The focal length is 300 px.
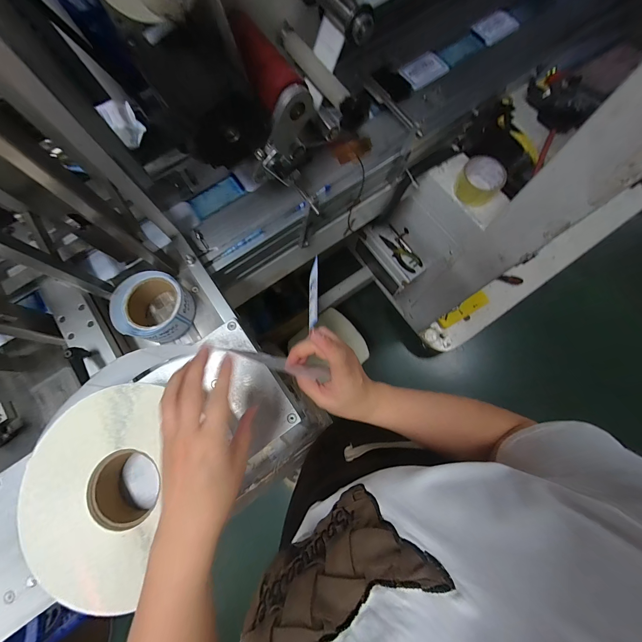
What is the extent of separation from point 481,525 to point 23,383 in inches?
25.15

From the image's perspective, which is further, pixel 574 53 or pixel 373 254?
pixel 373 254

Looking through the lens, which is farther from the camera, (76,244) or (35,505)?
(76,244)

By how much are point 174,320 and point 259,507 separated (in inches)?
37.27

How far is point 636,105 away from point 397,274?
0.61 m

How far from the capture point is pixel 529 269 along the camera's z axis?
1204mm

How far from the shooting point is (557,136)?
57.9 cm

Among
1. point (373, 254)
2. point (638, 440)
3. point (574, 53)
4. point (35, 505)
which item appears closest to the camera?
point (35, 505)

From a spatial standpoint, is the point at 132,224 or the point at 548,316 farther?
the point at 548,316

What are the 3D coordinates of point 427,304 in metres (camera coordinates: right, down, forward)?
(0.379, -0.057, 1.052)

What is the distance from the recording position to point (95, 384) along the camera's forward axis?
1.236 ft

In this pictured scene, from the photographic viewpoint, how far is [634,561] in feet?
0.50

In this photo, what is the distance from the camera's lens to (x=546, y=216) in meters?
0.48

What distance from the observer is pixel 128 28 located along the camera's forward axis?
0.34 m

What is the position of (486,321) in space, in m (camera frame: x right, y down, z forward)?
(0.724, 0.001, 1.302)

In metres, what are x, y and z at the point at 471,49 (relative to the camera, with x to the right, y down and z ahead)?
(0.302, -0.546, 0.598)

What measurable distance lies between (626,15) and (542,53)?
22.1 centimetres

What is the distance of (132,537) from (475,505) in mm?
363

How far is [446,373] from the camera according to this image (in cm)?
138.7

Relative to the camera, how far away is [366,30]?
37.7cm

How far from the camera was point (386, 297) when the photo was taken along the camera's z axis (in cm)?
130.8

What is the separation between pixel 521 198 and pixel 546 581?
0.55 metres

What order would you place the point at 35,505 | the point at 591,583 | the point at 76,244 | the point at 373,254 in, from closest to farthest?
the point at 591,583, the point at 35,505, the point at 76,244, the point at 373,254
